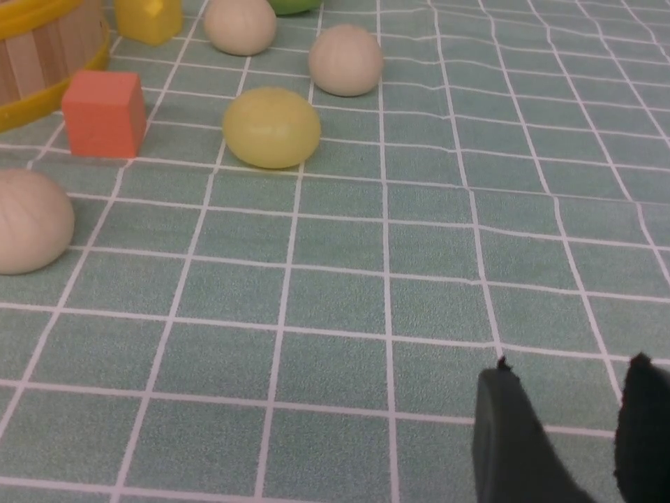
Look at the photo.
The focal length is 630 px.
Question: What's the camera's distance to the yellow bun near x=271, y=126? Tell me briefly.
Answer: Looks like 35.2 cm.

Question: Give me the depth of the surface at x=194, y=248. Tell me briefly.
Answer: Roughly 32.0 cm from the viewpoint.

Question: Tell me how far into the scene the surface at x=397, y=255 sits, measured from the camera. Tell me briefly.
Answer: It's roughly 32.6 cm from the lens.

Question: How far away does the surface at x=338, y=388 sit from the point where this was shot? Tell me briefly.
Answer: 26.6 cm or so.

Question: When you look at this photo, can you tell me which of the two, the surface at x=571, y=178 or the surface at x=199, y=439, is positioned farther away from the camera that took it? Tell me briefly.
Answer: Farther: the surface at x=571, y=178

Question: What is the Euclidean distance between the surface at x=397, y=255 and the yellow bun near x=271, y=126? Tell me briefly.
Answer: Roughly 10.2 cm.

